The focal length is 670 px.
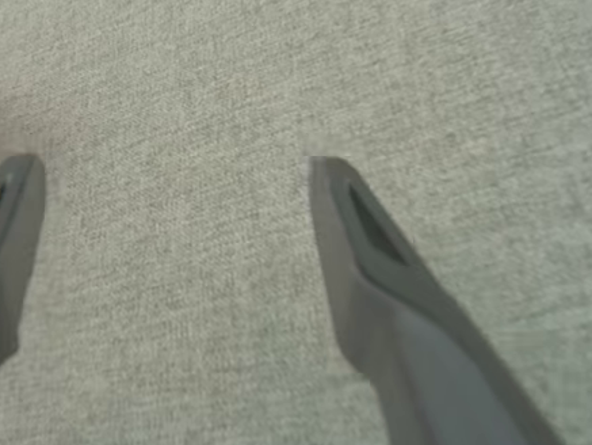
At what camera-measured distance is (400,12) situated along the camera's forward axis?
0.519 ft

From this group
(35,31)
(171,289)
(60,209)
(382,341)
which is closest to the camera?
(382,341)

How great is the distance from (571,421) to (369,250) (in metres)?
0.045

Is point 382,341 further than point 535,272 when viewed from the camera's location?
No

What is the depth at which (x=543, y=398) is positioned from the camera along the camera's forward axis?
0.115m

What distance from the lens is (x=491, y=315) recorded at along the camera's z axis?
122 mm

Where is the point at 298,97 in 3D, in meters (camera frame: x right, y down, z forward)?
(0.001, -0.029, 0.157)

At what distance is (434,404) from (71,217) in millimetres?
114

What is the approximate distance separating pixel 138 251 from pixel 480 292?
2.81 inches

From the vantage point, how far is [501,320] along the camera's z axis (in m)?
0.121

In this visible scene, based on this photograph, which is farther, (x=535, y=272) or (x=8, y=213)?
(x=535, y=272)

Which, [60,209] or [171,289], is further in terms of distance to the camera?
[60,209]

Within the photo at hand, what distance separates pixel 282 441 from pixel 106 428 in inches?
1.45

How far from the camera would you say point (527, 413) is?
73mm

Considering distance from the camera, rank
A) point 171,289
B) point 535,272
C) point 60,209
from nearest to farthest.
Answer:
point 535,272
point 171,289
point 60,209

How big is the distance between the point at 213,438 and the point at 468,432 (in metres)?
0.068

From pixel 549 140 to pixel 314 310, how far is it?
2.07 inches

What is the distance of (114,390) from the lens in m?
0.139

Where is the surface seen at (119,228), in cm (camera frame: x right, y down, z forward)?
(-4.1, 0.2, 15.7)

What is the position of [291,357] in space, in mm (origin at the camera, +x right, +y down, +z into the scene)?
(-1, 24, 130)

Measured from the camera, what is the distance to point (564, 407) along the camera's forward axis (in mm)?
113

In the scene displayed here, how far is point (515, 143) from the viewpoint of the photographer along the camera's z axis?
13.4cm

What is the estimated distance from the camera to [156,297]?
145 mm
